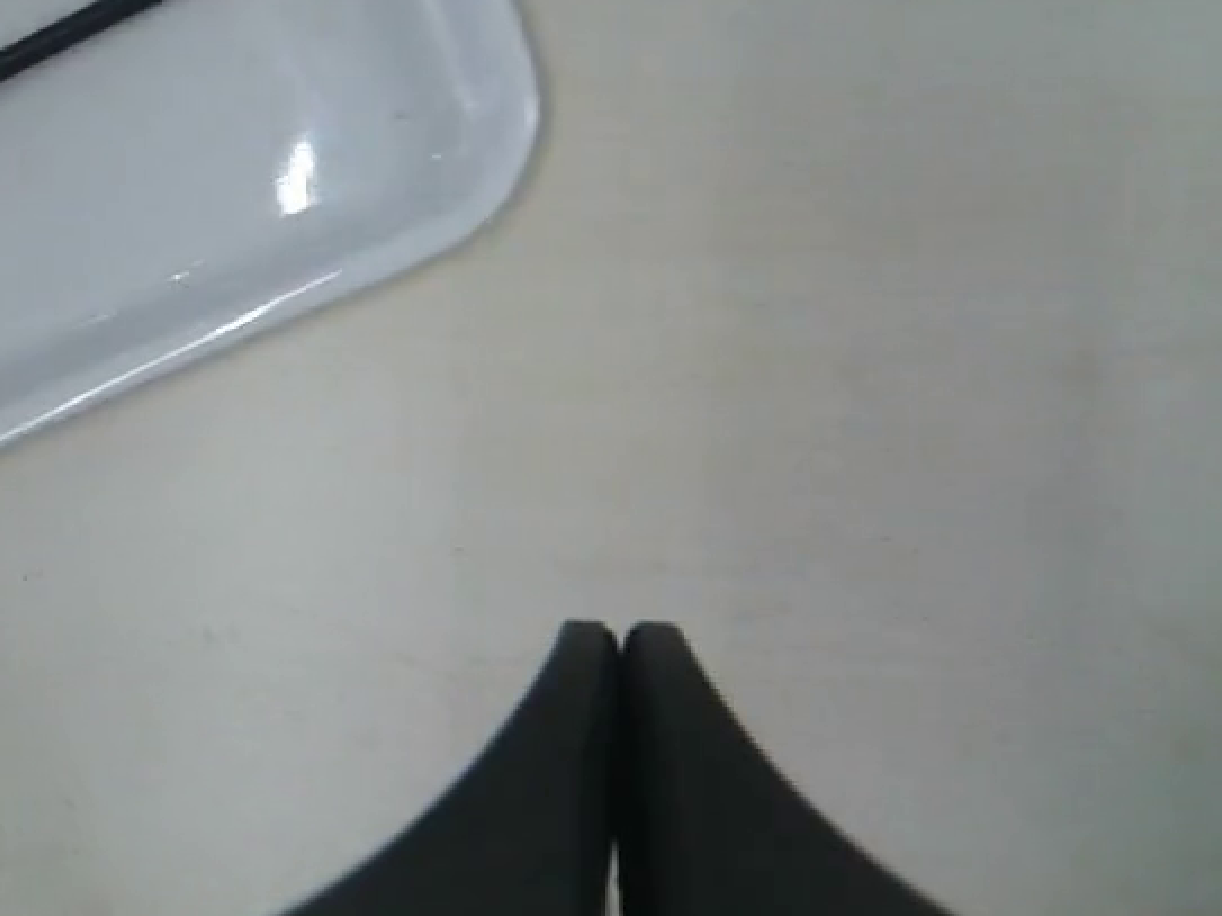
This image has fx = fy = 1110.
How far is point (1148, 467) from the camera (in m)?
0.248
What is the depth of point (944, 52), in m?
0.242
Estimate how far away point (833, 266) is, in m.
0.243
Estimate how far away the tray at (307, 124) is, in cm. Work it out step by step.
Physical size ≈ 6.7 cm
Opposite edges: (101, 39), (233, 340)
Size in pixels = √((233 - 101)² + (340 - 39)²) = 329 px
Depth = focal length · physical size / size in pixels = 1110 · 6.7 / 329 = 22.6 cm
